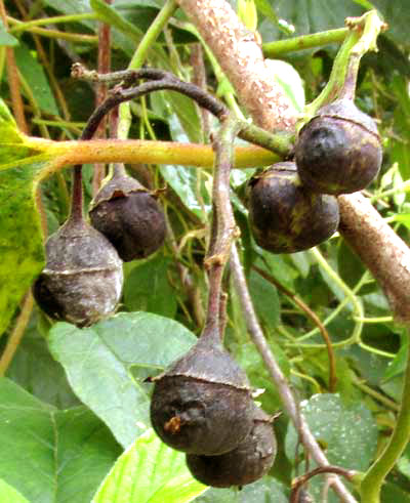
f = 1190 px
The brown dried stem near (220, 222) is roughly 0.4 centimetres across.
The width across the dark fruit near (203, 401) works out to 1.9 centimetres.
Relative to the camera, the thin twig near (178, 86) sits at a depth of 23.2 centimetres.
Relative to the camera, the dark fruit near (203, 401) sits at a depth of 21.8 centimetres.
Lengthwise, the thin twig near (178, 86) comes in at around 4.5 centimetres.
